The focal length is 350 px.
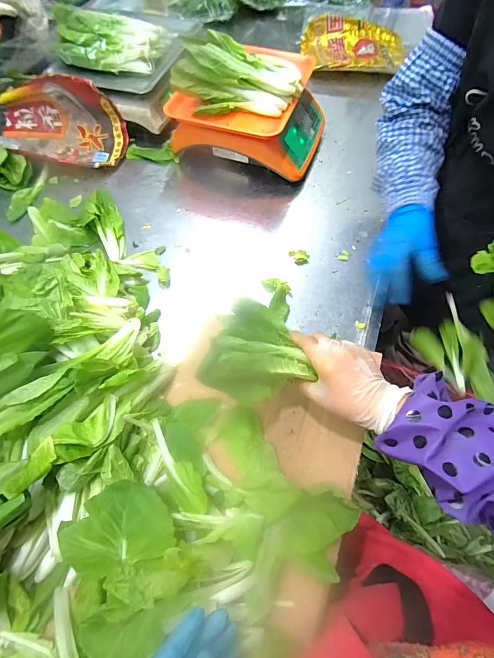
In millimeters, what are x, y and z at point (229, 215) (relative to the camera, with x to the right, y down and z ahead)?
(-35, -222, 681)

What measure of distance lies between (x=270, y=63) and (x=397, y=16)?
822 mm

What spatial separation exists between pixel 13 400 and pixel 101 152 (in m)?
0.60

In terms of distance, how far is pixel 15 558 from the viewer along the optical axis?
374mm

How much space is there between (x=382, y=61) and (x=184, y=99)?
2.062ft

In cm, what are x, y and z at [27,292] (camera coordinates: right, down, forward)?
(-29.1, -4.8, 45.8)

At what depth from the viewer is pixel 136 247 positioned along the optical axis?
642 millimetres

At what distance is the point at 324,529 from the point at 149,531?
0.19 metres

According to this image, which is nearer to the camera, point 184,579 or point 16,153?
point 184,579

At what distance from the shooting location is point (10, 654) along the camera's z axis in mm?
351

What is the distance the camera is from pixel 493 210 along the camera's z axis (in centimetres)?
54.2

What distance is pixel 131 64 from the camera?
0.71 m

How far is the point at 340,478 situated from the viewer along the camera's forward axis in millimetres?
421

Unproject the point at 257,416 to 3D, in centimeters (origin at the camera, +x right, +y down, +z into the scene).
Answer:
(1.4, 12.1, 48.2)

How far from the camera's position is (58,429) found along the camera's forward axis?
0.40 metres

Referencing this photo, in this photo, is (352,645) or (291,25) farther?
(291,25)

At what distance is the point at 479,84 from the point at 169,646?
0.72m

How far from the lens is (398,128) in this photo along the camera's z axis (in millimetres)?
548

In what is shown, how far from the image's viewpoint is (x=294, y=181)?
0.69m

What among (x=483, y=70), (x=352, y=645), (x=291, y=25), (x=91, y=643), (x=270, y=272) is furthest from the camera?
(x=291, y=25)

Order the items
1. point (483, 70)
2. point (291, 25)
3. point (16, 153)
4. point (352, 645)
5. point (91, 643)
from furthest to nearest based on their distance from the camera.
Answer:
point (291, 25) → point (16, 153) → point (483, 70) → point (91, 643) → point (352, 645)

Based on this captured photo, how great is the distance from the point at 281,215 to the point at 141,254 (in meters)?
0.28

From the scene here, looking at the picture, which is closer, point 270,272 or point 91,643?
point 91,643
